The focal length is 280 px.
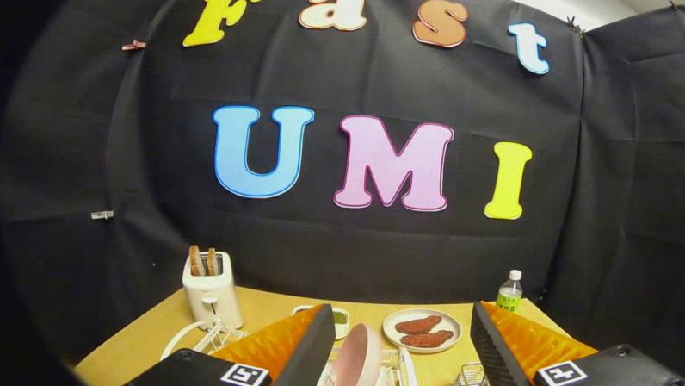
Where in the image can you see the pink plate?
[353,371]

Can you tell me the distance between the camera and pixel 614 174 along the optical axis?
2.069ft

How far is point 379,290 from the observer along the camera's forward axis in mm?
839

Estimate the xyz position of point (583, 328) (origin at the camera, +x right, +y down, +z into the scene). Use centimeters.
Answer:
(81.4, 58.0, 61.2)

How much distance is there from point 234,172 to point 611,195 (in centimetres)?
125.9

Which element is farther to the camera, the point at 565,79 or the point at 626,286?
the point at 565,79

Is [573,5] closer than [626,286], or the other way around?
[626,286]

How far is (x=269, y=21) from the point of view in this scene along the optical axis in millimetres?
790

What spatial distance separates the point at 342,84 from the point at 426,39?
13.67 inches

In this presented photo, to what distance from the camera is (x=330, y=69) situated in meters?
0.800

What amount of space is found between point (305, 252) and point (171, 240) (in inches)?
19.42

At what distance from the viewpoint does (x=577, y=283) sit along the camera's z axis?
2.309ft

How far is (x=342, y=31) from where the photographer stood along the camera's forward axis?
31.09 inches

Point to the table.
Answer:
(135, 353)

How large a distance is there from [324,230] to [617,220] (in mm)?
982

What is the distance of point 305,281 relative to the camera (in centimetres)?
84.6

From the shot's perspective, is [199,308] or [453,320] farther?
[453,320]

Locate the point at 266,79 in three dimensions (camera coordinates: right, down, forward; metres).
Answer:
(-0.258, -0.399, 0.804)

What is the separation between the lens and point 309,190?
827 millimetres
